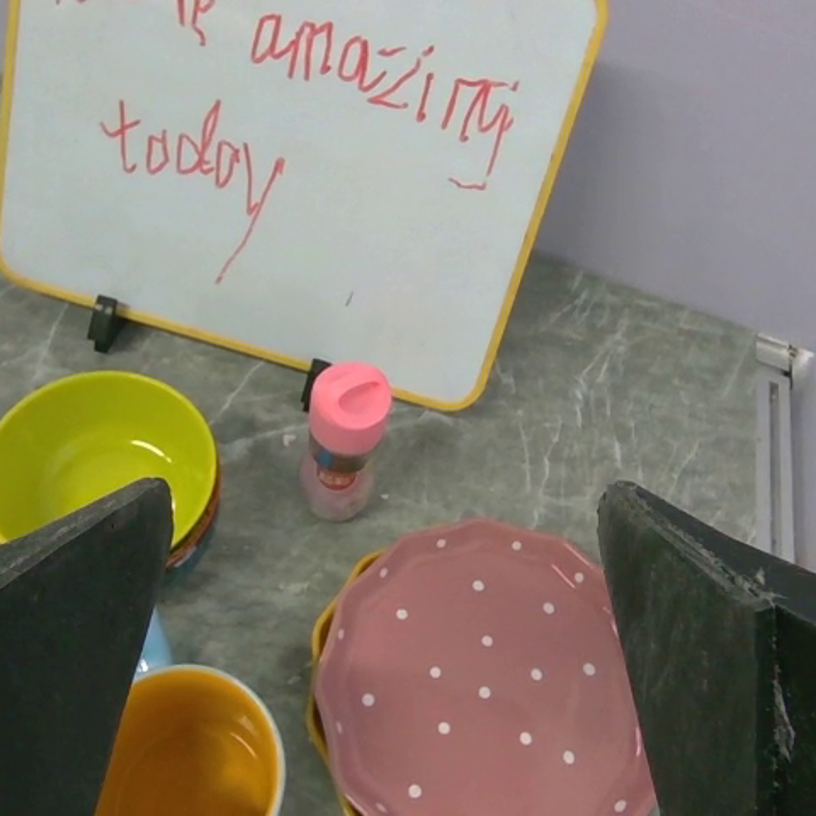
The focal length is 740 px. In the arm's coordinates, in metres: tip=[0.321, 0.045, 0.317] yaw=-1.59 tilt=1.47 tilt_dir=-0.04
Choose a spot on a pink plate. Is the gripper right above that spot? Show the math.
Pink plate: pixel (485, 672)
Where the gripper would land: (302, 751)
Gap right in the picture: about 0.098 m
Gap up in the picture: about 0.041 m
Picture right, in the arm's axes = (cos(yaw), sin(yaw)) = (cos(-1.59), sin(-1.59)) = (-0.019, -1.000)
Picture up, in the arm's axes = (-sin(yaw), cos(yaw)) = (1.000, -0.019)
Move = gap right * picture right + gap up * picture up = 0.098 * (-0.019, -1.000) + 0.041 * (1.000, -0.019) = (0.039, -0.099) m
New position = tip + move = (0.321, 0.045) + (0.039, -0.099) = (0.360, -0.054) m
Length of the move = sqrt(0.039^2 + (-0.099)^2) = 0.106 m
Lined up (within 0.02 m)? 0.106 >= 0.02, so no
